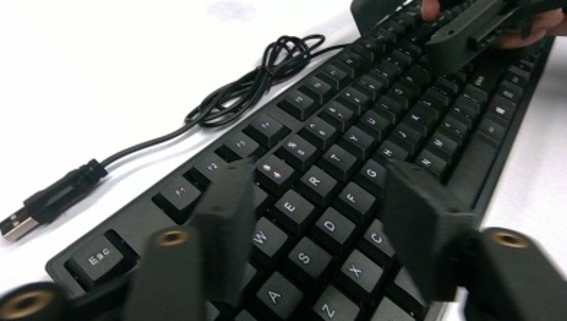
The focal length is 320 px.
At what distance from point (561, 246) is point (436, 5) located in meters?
0.186

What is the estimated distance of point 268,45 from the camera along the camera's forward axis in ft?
0.772

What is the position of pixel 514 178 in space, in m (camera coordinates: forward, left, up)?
(0.190, -0.143, -0.011)

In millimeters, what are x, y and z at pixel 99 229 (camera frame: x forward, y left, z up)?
(127, 74, -28)

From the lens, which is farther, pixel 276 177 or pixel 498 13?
pixel 498 13

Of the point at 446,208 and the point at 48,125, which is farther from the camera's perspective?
the point at 48,125

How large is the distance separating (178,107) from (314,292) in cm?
14.1

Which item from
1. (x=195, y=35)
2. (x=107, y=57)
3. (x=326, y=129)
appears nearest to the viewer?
(x=326, y=129)

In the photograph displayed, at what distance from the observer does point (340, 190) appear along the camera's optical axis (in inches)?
6.03

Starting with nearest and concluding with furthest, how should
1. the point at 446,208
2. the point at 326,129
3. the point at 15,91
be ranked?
the point at 446,208
the point at 326,129
the point at 15,91

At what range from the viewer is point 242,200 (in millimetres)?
81

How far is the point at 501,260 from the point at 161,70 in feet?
0.743

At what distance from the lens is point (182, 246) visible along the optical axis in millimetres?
66

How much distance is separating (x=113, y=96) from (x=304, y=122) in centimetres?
12.5

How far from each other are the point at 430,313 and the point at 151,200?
124mm

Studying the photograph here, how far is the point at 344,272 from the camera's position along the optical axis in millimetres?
124

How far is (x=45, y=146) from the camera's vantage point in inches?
6.82

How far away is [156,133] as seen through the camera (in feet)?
0.613

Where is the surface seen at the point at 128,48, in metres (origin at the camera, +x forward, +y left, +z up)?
(0.238, 0.116, 0.084)

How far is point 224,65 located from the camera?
0.235 m

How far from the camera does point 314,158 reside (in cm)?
16.1

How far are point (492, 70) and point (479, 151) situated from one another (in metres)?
0.097

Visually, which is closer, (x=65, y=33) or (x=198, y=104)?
(x=198, y=104)
